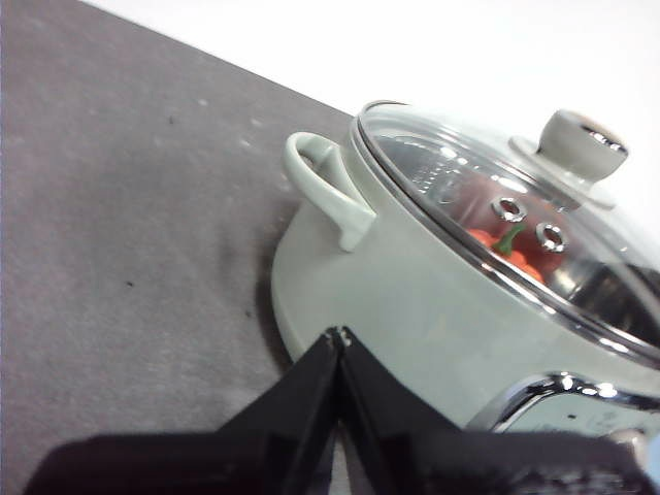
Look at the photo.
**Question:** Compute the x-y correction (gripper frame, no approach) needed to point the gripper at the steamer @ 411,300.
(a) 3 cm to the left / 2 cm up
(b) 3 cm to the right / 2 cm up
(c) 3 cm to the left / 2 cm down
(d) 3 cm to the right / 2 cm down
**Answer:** d

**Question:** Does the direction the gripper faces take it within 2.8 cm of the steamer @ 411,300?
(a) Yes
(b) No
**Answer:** b

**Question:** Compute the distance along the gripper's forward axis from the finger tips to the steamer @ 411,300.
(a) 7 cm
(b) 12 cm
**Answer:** a

